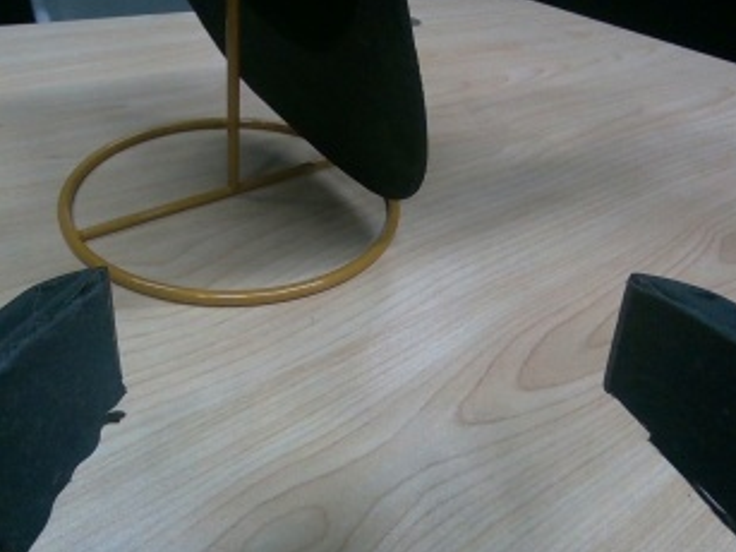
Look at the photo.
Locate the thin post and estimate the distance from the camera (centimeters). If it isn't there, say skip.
x=233, y=94, 22 cm
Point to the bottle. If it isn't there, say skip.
skip
